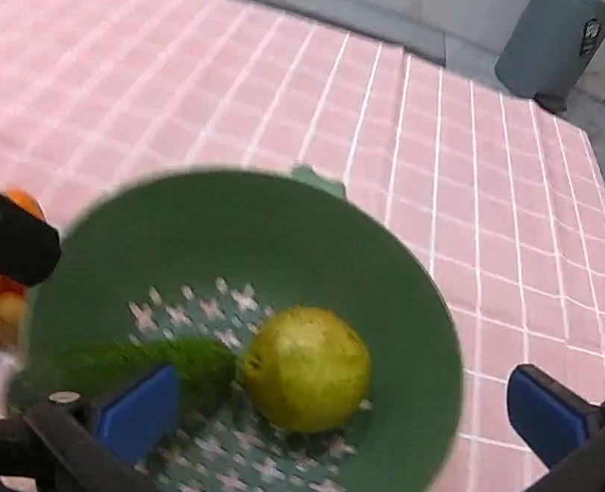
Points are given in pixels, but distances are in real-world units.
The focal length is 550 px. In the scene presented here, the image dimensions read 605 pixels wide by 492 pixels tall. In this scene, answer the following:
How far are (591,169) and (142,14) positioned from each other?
1.703ft

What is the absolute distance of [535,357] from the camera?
0.368 m

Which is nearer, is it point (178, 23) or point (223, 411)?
point (223, 411)

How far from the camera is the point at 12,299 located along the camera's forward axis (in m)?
0.275

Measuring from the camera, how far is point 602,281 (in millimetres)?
441

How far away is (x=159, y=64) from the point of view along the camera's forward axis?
1.579ft

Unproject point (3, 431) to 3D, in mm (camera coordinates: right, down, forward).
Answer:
(-50, 30, 79)

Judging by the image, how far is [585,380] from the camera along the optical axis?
0.365 meters

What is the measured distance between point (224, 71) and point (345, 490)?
0.379 metres

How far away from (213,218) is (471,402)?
193mm

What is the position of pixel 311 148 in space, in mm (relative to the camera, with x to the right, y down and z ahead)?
(7, -80, 455)

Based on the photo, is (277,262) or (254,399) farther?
(277,262)

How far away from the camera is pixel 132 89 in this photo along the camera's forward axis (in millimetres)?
449

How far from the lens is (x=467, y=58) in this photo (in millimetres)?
1598

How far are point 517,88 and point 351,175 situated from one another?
1.310 m

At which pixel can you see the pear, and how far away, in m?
(307, 369), 0.256 m

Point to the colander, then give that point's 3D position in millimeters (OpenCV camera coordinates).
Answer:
[396,256], at (49, 6, 291)

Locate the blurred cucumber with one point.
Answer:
(174, 357)

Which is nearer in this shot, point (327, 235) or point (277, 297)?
point (327, 235)

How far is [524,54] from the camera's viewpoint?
1478 mm
